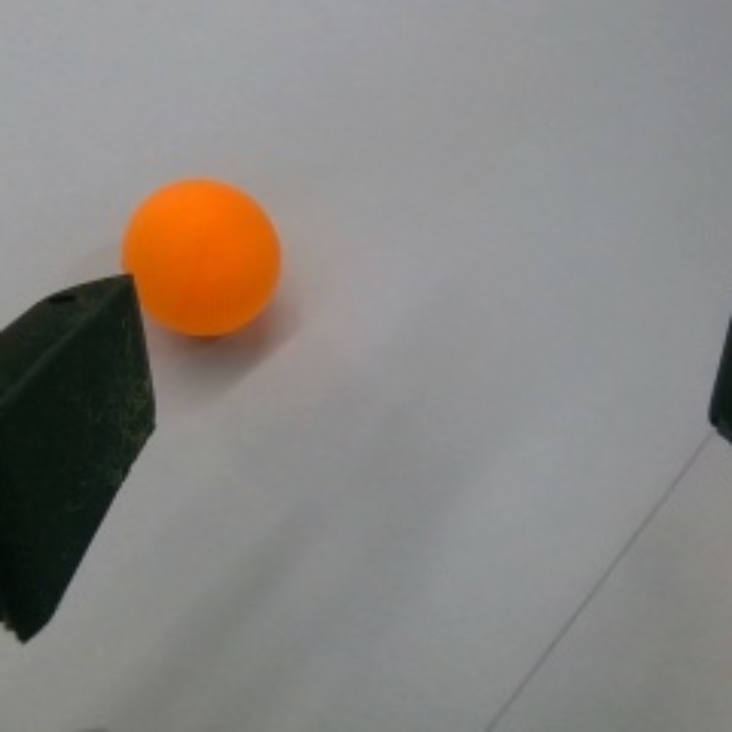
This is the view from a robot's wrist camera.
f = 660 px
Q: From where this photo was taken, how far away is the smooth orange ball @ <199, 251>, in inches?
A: Its depth is about 6.2 inches.
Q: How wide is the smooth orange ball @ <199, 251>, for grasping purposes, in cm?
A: 3.8 centimeters, roughly.
